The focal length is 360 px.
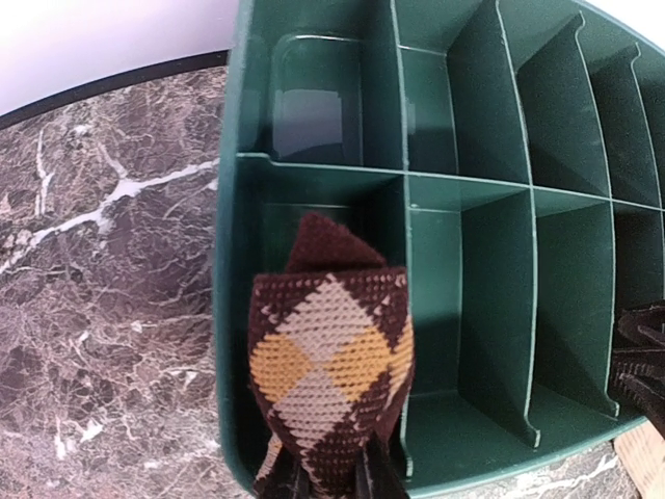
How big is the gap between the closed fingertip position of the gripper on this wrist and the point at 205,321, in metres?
0.12

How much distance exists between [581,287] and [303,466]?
0.580 feet

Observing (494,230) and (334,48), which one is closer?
(494,230)

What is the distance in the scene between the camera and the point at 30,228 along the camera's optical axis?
0.18 m

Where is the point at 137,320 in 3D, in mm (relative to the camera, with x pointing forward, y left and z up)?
(179, 105, -40)

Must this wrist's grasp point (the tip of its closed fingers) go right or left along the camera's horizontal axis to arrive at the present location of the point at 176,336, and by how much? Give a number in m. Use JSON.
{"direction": "left", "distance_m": 0.083}

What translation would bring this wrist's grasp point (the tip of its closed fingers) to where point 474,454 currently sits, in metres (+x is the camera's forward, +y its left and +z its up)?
(0.023, -0.057, -0.026)

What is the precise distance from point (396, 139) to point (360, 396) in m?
0.10

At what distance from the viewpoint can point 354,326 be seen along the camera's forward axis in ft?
0.22

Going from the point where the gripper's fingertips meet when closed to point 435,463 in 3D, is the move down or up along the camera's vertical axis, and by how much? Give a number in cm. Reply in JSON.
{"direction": "down", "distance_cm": 2.6}

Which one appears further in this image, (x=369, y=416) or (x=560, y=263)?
(x=560, y=263)

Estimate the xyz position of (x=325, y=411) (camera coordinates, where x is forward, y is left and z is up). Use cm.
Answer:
(6.4, 0.0, -3.1)

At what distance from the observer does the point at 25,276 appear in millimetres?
173

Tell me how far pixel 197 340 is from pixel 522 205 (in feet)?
0.58

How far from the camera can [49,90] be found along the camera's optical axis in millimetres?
208

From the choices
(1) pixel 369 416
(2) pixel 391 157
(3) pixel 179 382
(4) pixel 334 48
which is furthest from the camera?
(4) pixel 334 48

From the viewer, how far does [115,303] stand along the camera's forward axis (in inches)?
7.07

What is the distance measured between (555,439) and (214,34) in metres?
0.32

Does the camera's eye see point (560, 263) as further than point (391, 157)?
Yes

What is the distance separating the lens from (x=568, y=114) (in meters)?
0.17

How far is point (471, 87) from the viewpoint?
0.597 feet

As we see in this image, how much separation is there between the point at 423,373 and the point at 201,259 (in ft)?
0.46

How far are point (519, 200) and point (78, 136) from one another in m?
0.27

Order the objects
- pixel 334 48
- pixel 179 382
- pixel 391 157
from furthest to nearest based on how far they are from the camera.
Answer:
pixel 334 48 → pixel 179 382 → pixel 391 157

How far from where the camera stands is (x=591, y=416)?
131 millimetres

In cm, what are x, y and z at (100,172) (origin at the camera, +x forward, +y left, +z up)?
(19.6, 14.5, 5.1)

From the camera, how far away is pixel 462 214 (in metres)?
0.20
